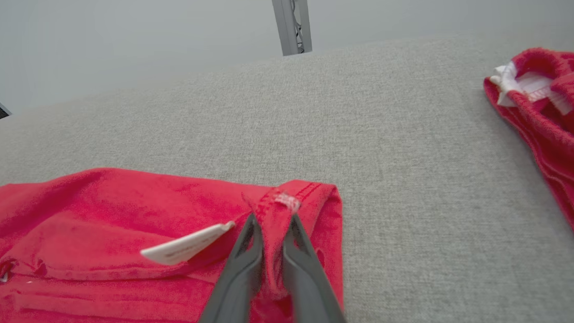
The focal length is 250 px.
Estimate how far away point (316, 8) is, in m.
0.516
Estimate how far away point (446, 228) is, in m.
0.125
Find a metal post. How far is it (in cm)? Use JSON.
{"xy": [290, 20], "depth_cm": 54.1}
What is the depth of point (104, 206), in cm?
15.7
